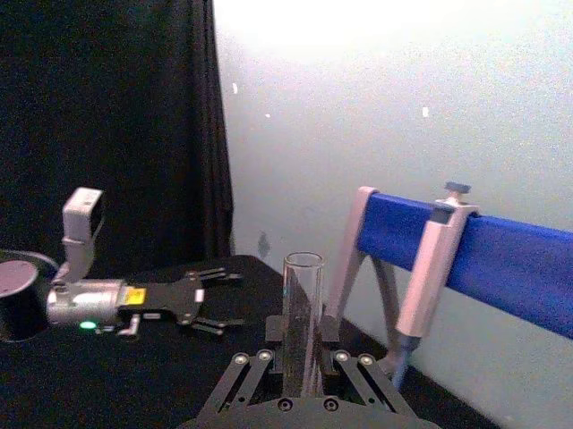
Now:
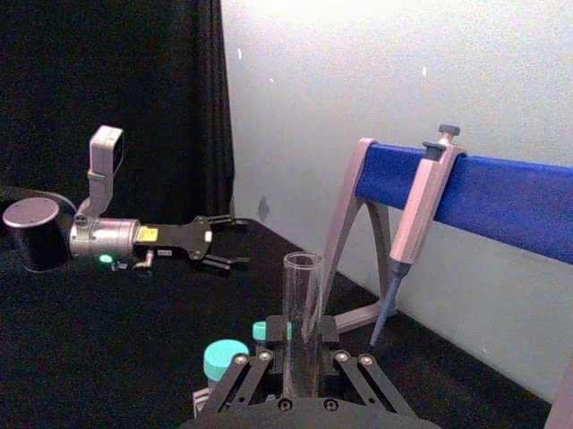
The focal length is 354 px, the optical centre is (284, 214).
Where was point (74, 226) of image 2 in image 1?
[53, 292]
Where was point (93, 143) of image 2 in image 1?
[68, 209]
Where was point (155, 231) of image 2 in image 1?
[142, 291]
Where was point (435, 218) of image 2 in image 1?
[447, 283]
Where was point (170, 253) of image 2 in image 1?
[158, 316]
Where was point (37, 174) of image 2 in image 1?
[30, 218]
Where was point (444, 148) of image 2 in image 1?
[452, 210]
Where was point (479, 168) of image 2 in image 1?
[494, 231]
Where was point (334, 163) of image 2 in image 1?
[334, 203]
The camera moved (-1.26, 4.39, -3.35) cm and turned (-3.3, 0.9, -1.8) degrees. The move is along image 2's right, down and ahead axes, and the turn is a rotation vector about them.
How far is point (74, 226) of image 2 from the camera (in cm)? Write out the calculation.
Match in image 1: (53, 292)
Lens distortion: small
Corrected for the turn = (53, 292) rotated by (3.3, -0.9, 1.8) degrees = (45, 264)
Disparity in y = 264 - 226 = 38 px
Pixels from centre = 264 - 214 = 50 px
Depth = (focal length * move down - pixels from centre * move ahead) / disparity = (354 * 4.39 - 50 * (-3.35)) / 38 = (1554.06 - (-167.5)) / 38 = 1721.56 / 38 = 45.3 cm
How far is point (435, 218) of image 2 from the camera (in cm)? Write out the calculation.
Match in image 1: (447, 283)
Lens distortion: small
Corrected for the turn = (447, 283) rotated by (3.3, -0.9, 1.8) degrees = (437, 267)
Disparity in y = 267 - 218 = 49 px
Pixels from centre = 267 - 214 = 53 px
Depth = (focal length * move down - pixels from centre * move ahead) / disparity = (354 * 4.39 - 53 * (-3.35)) / 49 = (1554.06 - (-177.55)) / 49 = 1731.61 / 49 = 35.3 cm
